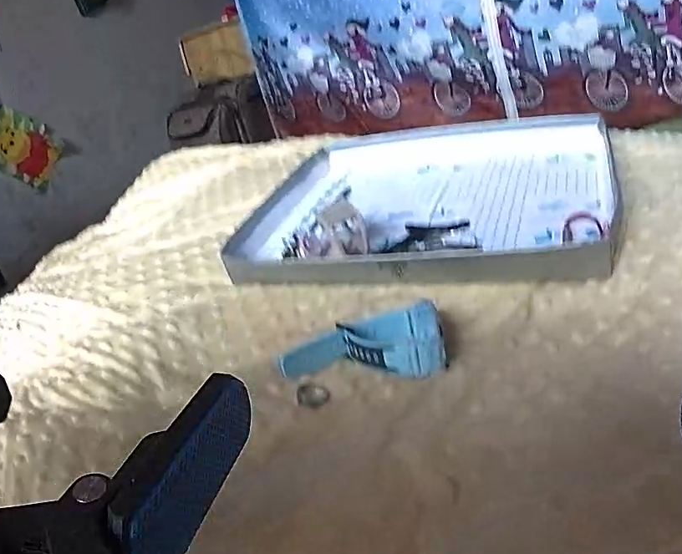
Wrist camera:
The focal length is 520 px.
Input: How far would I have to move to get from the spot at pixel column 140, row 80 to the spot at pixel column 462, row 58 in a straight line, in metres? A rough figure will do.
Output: 1.94 metres
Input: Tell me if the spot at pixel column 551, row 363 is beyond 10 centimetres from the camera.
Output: yes
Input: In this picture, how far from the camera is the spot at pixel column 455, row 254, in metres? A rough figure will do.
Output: 0.37 metres
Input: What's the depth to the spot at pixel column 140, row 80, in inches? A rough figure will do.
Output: 94 inches
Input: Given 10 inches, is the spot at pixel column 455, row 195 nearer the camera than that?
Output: no
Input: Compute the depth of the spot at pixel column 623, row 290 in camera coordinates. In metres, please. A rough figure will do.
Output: 0.32 metres
